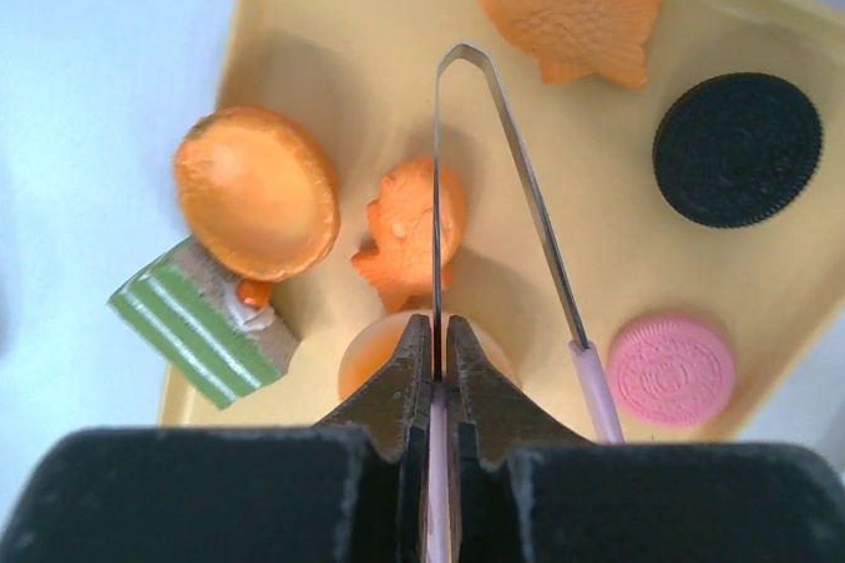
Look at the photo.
### If a scanner read this picture from top to bottom, which of the black round at (738, 136) or the pink round at (672, 369) would get scanned last?
the pink round

### Cropping in from just one edge, from which edge, bottom or top, would the black round at (738, 136) survive longer than the pink round at (672, 369)?
bottom

